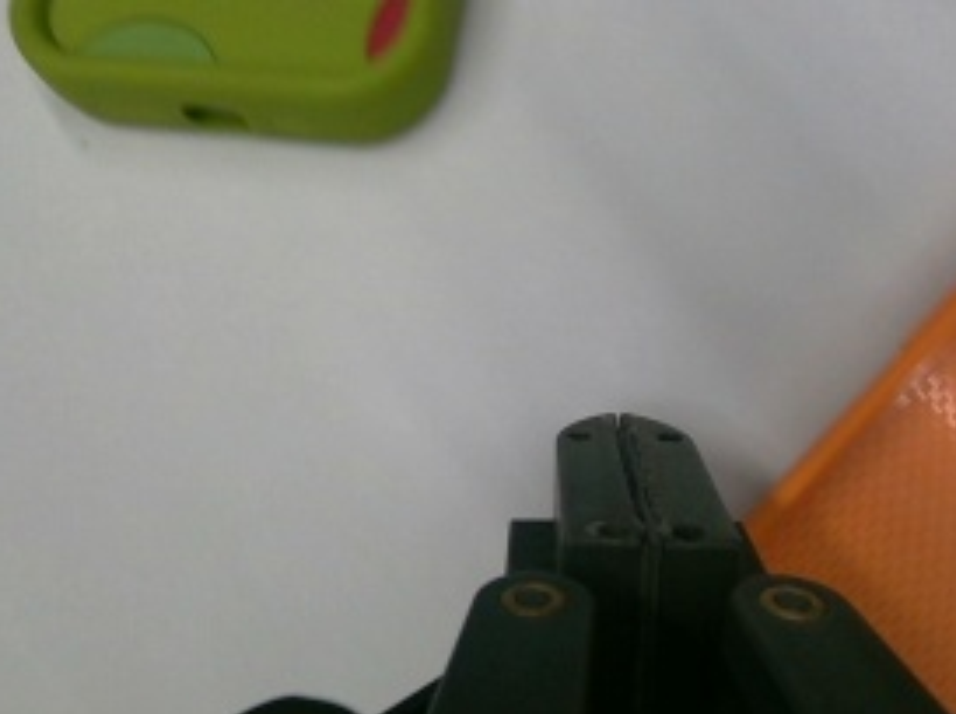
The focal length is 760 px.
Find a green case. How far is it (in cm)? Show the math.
Pixel: (299, 68)
Opposite edges: (36, 70), (449, 70)
Size in pixels = 449 - 36 = 413 px
Physical size ≈ 7.0 cm
Depth = focal length · physical size / size in pixels = 760 · 7.0 / 413 = 12.9 cm
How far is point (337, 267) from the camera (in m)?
0.13
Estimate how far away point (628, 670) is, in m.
0.08
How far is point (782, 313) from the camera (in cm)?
11.7
